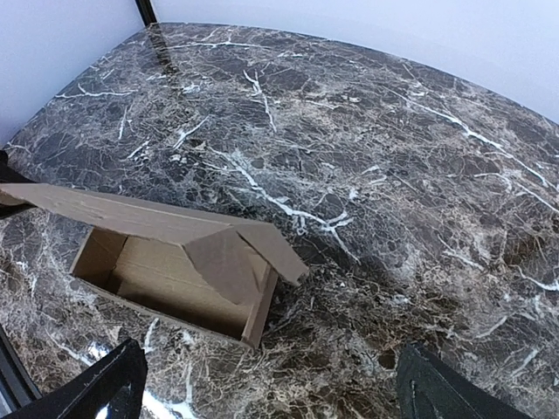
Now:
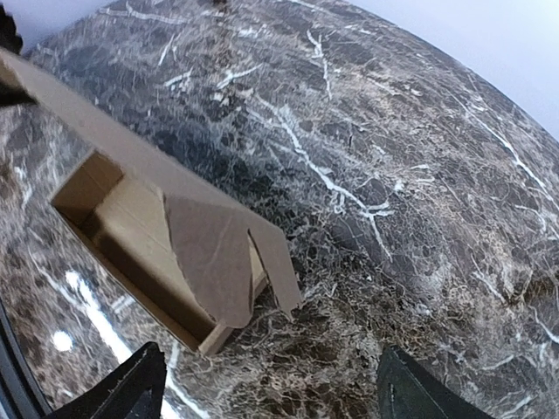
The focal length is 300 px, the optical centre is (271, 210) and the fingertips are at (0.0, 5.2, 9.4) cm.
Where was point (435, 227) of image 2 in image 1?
[396, 221]
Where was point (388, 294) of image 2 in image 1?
[363, 294]
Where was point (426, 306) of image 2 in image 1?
[403, 295]
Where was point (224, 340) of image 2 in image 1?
[224, 368]
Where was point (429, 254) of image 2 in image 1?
[395, 247]
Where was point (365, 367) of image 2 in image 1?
[358, 364]
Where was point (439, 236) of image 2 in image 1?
[402, 228]
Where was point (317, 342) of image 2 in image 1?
[308, 352]
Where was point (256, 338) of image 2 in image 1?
[254, 361]
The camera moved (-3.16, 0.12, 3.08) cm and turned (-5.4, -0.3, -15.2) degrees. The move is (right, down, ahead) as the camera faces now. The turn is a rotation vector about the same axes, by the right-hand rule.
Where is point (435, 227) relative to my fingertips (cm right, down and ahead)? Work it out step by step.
Match in image 1: (396, 221)
Lens distortion: too large to triangulate
Estimated depth ≈ 25.5 cm
Right of the camera ≈ 15.6 cm
Down from the camera ≈ 1.6 cm
Offset = (right, down, depth) - fingertips = (15.6, 1.6, 25.5) - (0.0, 5.2, 9.4) = (15.6, -3.6, 16.1) cm
Is that point where the fingertips would close? no
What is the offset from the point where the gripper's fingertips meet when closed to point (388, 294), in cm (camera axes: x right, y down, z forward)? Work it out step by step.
Match in image 1: (363, 294)
Lens distortion: too large to triangulate
Estimated depth ≈ 22.6 cm
Right of the camera ≈ 9.6 cm
Down from the camera ≈ 6.9 cm
Offset = (right, down, depth) - fingertips = (9.6, 6.9, 22.6) - (0.0, 5.2, 9.4) = (9.6, 1.7, 13.2) cm
Is that point where the fingertips would close? no
